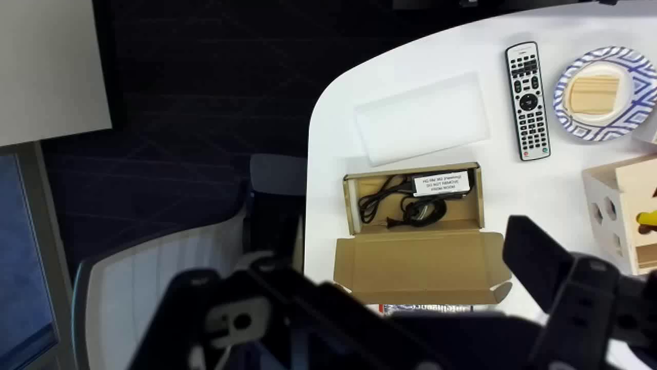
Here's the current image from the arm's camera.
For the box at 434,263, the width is 26.9 centimeters.
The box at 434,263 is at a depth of 67.9 centimeters.
